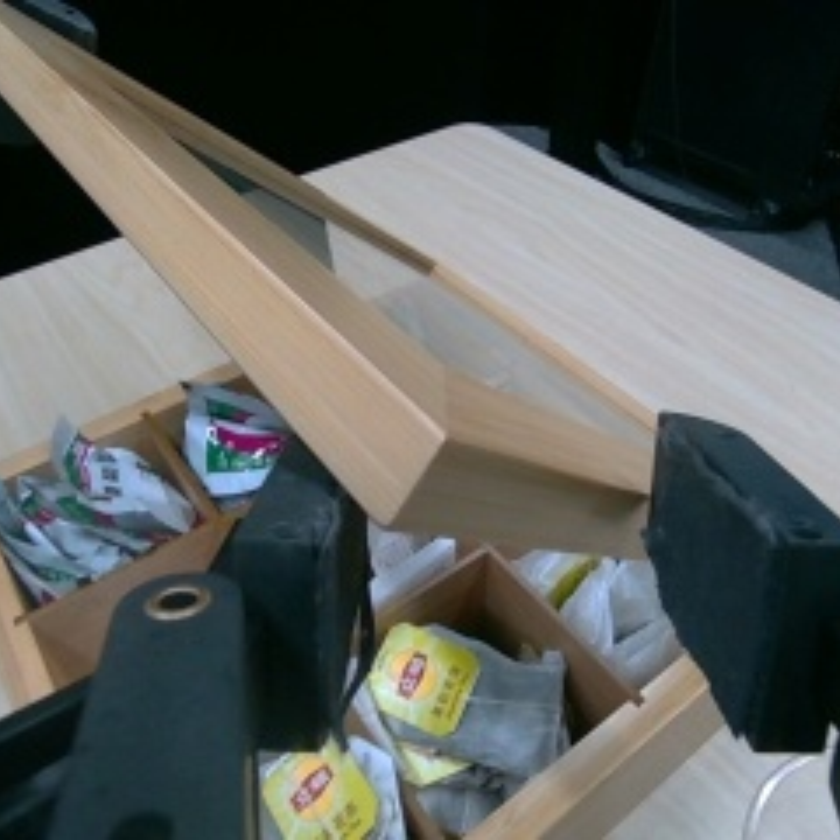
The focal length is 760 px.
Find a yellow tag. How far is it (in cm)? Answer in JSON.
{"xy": [425, 670], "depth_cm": 24.3}
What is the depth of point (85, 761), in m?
0.050
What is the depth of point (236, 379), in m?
0.331
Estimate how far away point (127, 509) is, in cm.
27.5
